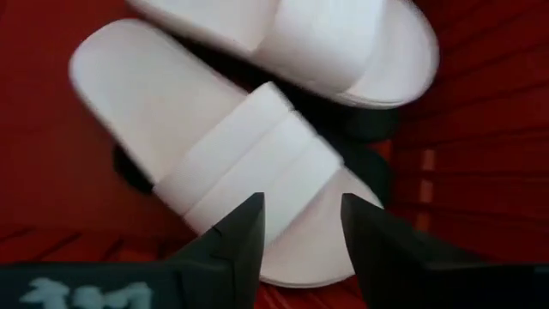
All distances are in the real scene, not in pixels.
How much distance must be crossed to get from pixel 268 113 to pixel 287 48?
49 mm

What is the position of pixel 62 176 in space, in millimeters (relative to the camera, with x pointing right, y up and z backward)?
(-168, -16, -216)

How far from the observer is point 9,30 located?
0.670ft

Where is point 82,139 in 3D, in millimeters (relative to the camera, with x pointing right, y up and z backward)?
(-154, 13, -220)

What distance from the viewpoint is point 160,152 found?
0.537 ft

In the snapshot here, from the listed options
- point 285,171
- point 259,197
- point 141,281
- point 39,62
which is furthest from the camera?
point 39,62

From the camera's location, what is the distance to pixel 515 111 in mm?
196

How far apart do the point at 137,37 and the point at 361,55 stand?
0.149 metres

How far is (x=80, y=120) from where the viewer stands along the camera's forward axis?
0.719ft

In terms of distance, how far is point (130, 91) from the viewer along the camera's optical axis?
17.5cm

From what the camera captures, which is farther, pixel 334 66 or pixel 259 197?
pixel 334 66

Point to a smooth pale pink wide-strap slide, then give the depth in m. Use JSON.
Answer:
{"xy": [249, 163], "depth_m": 0.148}

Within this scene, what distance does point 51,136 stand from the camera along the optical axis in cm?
21.3

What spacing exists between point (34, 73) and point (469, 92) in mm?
349

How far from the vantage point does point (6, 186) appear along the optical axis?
20.6cm

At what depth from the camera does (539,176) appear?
17.4 cm

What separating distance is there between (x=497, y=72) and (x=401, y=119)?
0.093 m
